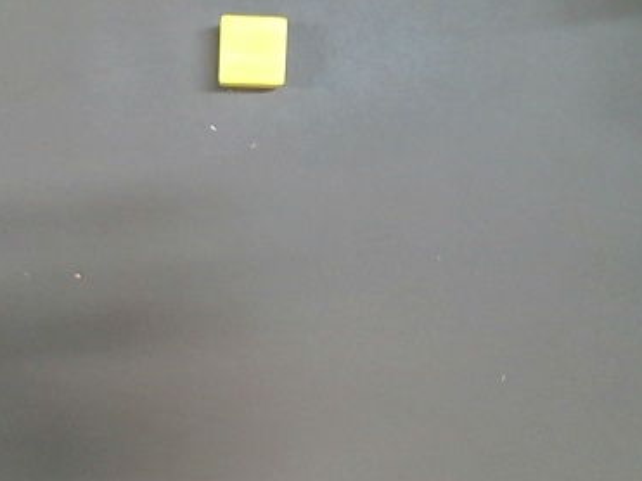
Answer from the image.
- the yellow block at column 253, row 51 broader than 3 centimetres
- yes
- what is distance of the yellow block at column 253, row 51 to the camera
- Around 50.0 centimetres.
